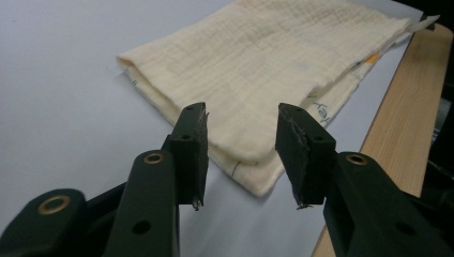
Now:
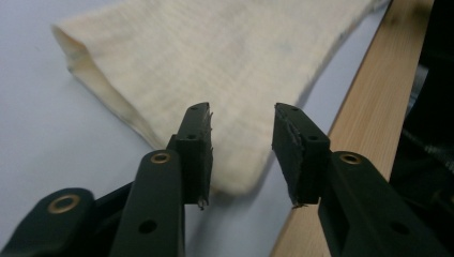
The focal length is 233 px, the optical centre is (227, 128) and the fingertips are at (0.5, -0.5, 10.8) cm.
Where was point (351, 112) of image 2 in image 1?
[378, 135]
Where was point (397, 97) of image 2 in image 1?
[422, 125]
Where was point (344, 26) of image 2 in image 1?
[362, 55]
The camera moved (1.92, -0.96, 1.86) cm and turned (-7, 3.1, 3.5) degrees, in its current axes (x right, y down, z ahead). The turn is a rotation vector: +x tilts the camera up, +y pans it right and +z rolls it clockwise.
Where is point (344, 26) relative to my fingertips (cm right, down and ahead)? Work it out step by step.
Same point in image 1: (362, 55)
Lens distortion: small
Without the rotation = (362, 55) rotated by (7, -3.1, -3.5) degrees = (346, 17)
Shift in y = 17 − 26 = -9 px, too small to triangulate
Estimated depth ≈ 21.4 cm
Right of the camera ≈ 10.9 cm
Down from the camera ≈ -9.5 cm
From the fingertips = (right, down, depth) − fingertips = (10.9, -9.5, 21.4) − (0.5, -0.5, 10.8) = (10.4, -9.0, 10.6) cm
If I closed now, would that point be between the fingertips? no
